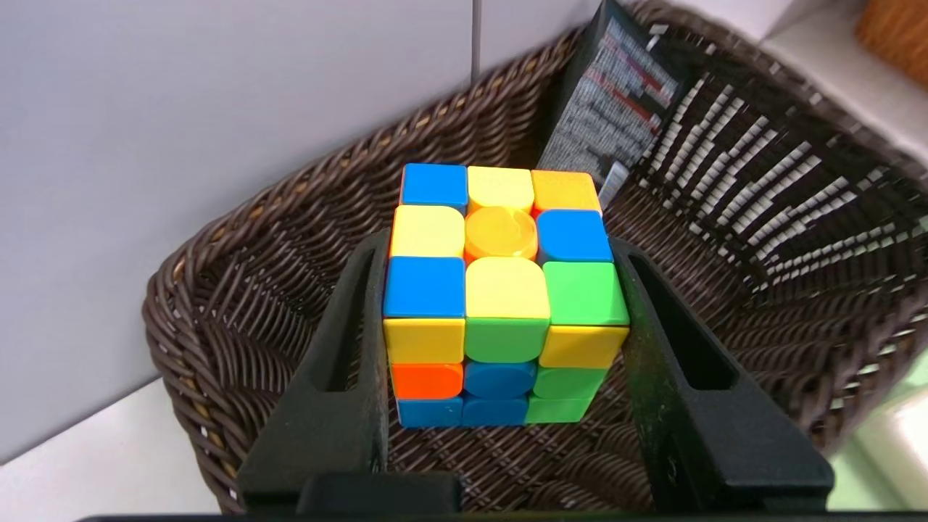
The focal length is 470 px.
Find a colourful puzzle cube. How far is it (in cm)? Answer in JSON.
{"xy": [507, 314], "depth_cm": 11.1}
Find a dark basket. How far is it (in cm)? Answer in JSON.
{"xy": [771, 205], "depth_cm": 25.1}
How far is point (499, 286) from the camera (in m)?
0.115
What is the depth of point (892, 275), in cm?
19.7
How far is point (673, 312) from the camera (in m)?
0.107
